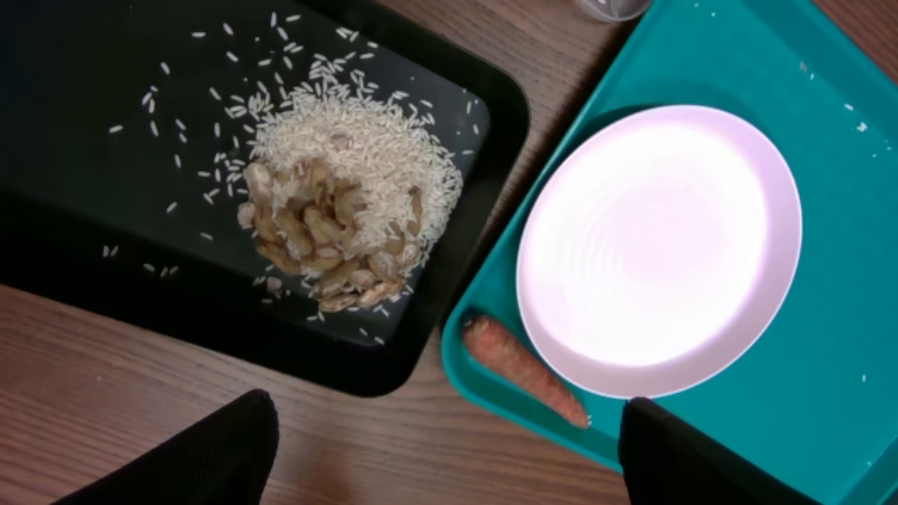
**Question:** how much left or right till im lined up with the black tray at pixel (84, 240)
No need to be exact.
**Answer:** Left 20 cm.

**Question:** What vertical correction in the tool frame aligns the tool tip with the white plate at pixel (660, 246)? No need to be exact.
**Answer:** Down 5 cm.

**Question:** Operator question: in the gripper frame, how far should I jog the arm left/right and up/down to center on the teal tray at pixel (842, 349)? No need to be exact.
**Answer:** Right 30 cm / down 14 cm.

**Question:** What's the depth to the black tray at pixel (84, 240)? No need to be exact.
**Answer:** 24 cm.

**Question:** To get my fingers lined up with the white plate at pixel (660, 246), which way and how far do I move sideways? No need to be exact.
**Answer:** Right 13 cm.

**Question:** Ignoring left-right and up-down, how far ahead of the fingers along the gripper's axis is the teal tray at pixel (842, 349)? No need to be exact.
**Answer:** 21 cm.

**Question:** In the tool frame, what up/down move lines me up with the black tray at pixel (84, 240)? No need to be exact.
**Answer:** Down 3 cm.

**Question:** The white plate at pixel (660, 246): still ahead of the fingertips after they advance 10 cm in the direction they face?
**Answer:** Yes.

